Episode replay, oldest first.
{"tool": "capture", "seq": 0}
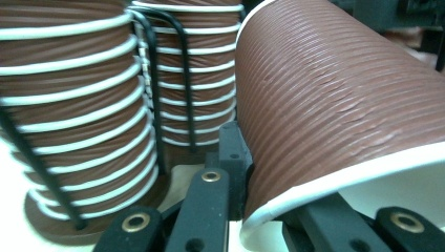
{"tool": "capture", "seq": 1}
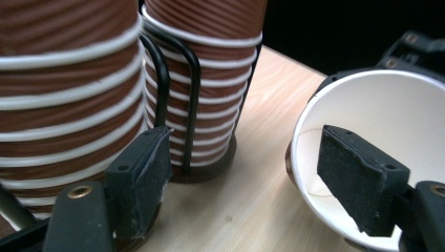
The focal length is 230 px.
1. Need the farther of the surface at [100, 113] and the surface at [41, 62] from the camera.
The surface at [100, 113].
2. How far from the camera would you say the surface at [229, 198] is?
It's roughly 21.0 cm from the lens.
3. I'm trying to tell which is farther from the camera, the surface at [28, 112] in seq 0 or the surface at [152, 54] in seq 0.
The surface at [152, 54] in seq 0 is further away.
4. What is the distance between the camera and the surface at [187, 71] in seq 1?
Somewhere near 14.9 cm.
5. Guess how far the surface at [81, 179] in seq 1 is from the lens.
It's about 10.4 cm away.
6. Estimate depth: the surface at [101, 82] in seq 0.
Estimated at 11.5 cm.
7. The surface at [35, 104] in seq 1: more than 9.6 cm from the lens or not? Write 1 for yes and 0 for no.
0
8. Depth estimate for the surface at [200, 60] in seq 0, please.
About 17.4 cm from the camera.
